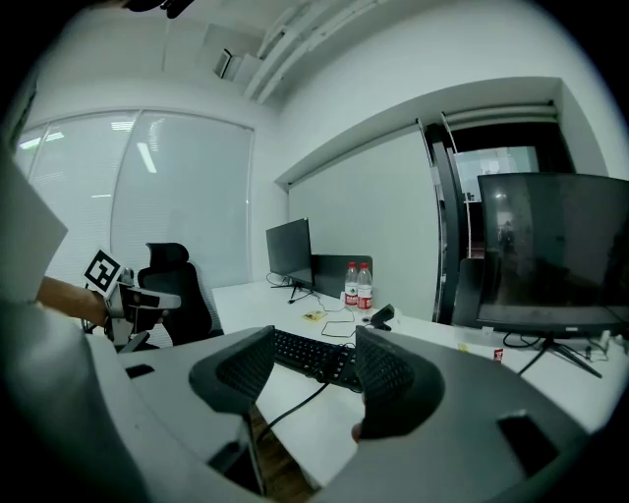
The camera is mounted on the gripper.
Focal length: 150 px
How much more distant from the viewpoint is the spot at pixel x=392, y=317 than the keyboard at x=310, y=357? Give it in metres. The spot at pixel x=392, y=317 is 0.122 meters farther back.
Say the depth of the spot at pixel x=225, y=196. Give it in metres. Close to 1.121 meters.
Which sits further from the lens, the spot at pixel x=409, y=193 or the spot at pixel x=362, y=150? The spot at pixel x=362, y=150 is more distant.
